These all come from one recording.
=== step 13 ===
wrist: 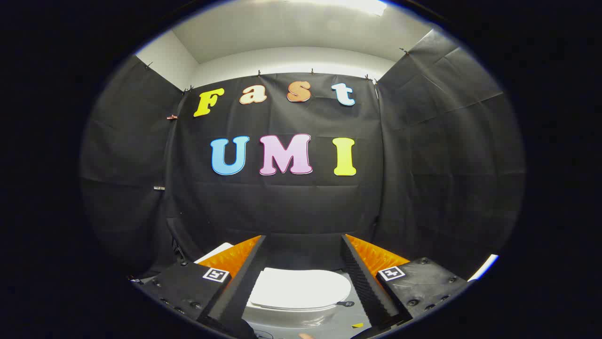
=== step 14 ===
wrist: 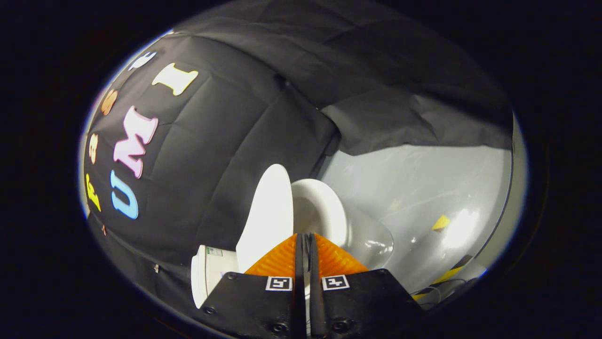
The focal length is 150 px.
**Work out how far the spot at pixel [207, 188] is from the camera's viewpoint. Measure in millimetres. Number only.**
628

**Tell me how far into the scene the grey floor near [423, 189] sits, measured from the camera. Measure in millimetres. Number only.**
456

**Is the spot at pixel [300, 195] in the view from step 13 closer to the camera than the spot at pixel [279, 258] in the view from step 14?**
No.

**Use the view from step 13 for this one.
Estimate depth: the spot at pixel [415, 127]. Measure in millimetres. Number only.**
809

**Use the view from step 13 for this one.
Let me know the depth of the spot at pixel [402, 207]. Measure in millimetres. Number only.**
879

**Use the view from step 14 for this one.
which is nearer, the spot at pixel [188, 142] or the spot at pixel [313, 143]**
spot at pixel [188, 142]

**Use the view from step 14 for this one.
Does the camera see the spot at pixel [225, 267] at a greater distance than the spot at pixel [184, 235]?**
No.

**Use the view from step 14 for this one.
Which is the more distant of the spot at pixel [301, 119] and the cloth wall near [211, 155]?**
spot at pixel [301, 119]

